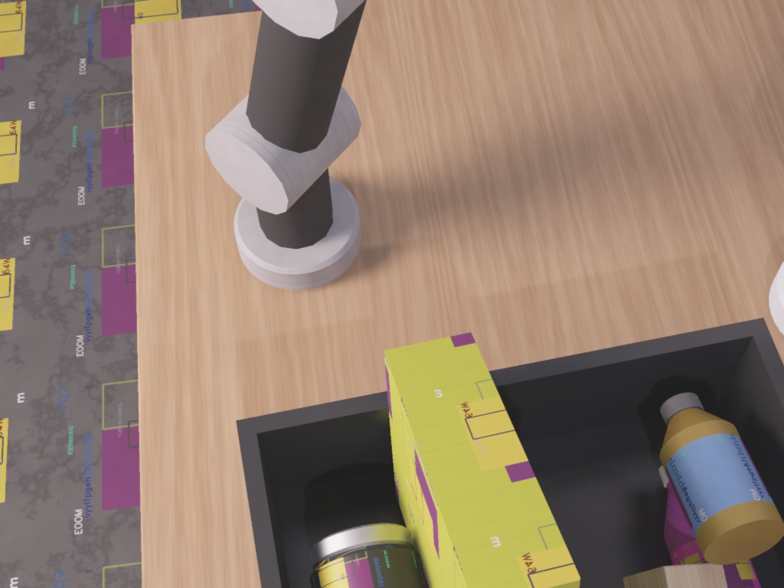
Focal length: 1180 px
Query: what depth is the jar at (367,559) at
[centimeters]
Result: about 80 cm
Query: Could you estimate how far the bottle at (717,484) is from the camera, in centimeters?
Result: about 81 cm
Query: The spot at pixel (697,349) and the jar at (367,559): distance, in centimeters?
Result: about 29 cm
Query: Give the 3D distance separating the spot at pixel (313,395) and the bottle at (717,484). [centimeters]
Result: about 34 cm
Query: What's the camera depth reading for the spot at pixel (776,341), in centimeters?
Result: about 101 cm
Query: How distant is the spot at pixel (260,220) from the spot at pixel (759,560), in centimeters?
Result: about 49 cm
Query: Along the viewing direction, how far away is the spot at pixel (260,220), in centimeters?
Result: about 102 cm
